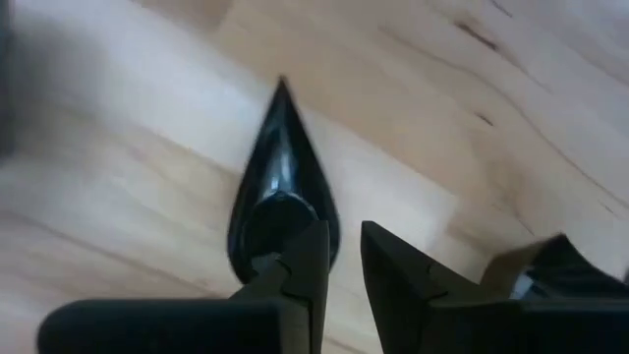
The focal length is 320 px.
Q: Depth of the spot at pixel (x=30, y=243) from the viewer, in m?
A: Close to 0.130 m.
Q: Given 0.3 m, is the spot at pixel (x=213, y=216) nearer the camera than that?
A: Yep
